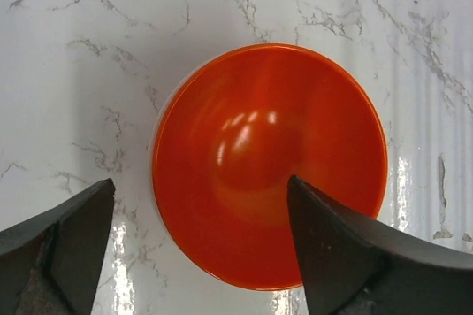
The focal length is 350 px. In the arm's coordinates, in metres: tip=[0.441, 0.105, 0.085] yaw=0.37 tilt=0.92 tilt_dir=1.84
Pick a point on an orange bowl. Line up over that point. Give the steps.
Orange bowl: at (270, 111)
Going straight down, the gripper lands at: (193, 181)
Offset right in the image ≈ 0.045 m
Offset up in the image ≈ 0.037 m
Image right, in the arm's axes = (cos(yaw), sin(yaw)) = (cos(0.37), sin(0.37)) = (0.932, 0.362)
Image up, in the arm's axes = (-sin(yaw), cos(yaw)) = (-0.362, 0.932)
Move = offset right × image right + offset up × image up = 0.045 × (0.932, 0.362) + 0.037 × (-0.362, 0.932) = (0.029, 0.051) m
Target = tip + move = (0.441, 0.105) + (0.029, 0.051) = (0.470, 0.156) m
Distance to move = √(0.029² + 0.051²) = 0.059 m
Lined up before the move (within 0.02 m)? 0.059 ≥ 0.02, so no
